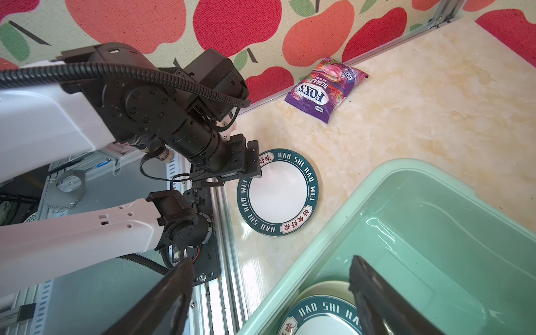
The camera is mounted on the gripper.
How far left or right should I steer the arm to line up with the lettered plate seen at (278, 198)?
Right 1.8cm
Depth estimate for the lettered plate seen at (278, 198), please.
(A) 41.4cm
(B) 23.8cm
(C) 13.7cm
A
